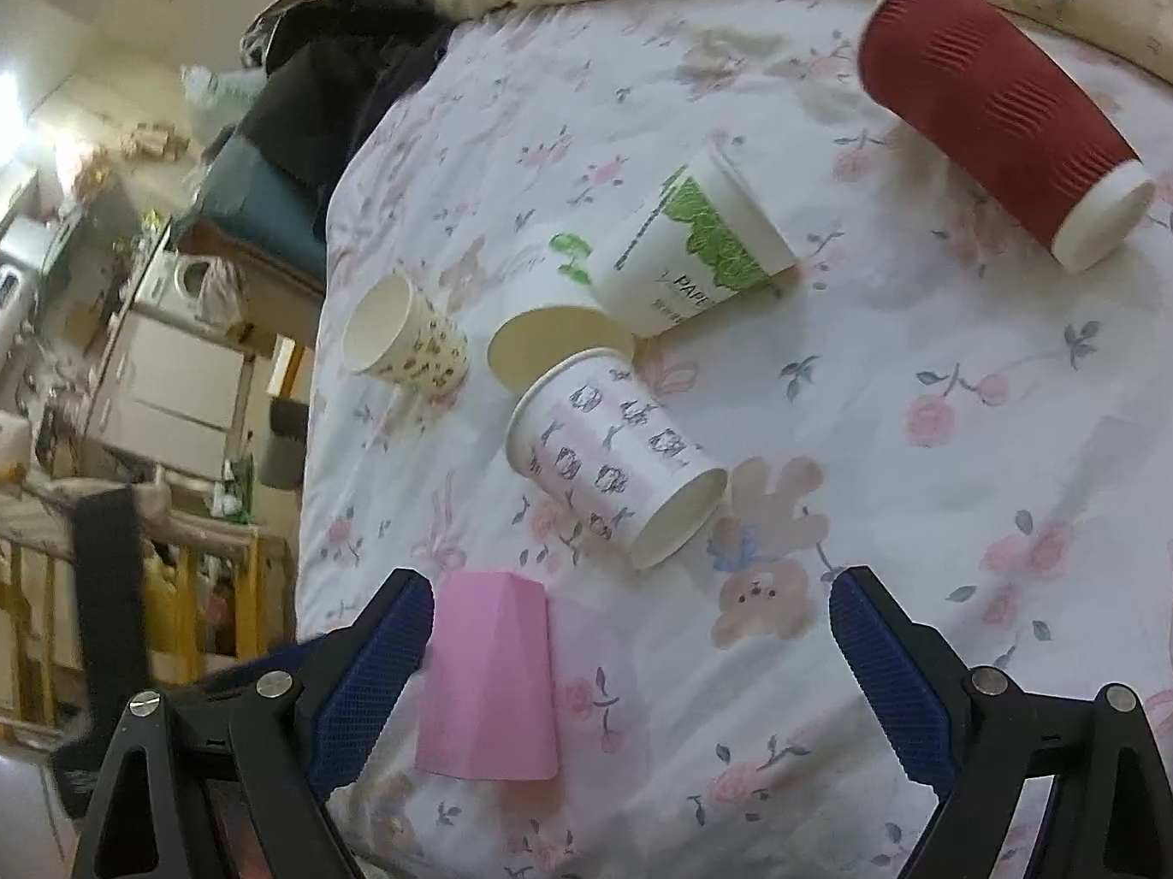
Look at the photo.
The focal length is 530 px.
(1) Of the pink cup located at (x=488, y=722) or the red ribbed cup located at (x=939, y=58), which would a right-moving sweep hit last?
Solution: the red ribbed cup
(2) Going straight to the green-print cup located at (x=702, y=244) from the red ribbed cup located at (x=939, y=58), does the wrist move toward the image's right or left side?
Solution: left
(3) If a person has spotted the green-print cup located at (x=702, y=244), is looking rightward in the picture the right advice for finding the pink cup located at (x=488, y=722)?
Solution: no
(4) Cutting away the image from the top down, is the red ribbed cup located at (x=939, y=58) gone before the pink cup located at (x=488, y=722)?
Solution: yes
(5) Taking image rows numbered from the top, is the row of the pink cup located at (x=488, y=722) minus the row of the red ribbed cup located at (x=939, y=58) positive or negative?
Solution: positive
